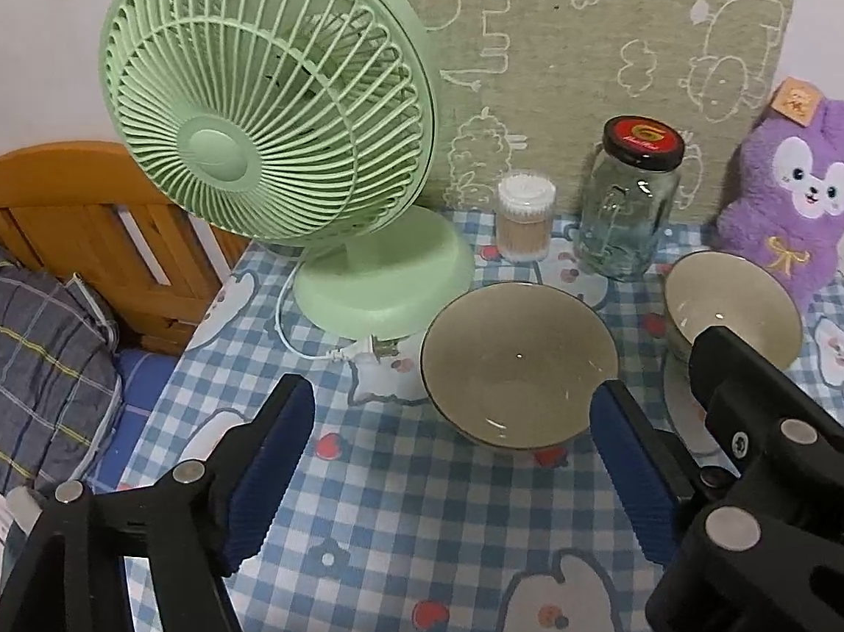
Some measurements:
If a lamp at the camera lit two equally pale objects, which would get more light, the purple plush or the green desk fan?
the green desk fan
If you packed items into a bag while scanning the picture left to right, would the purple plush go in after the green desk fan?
yes
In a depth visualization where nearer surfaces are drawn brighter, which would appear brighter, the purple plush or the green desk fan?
the green desk fan
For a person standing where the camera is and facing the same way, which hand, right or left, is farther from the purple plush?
left
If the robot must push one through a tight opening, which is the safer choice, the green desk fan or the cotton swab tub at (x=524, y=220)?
the cotton swab tub
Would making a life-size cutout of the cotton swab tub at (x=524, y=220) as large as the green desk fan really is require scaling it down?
no
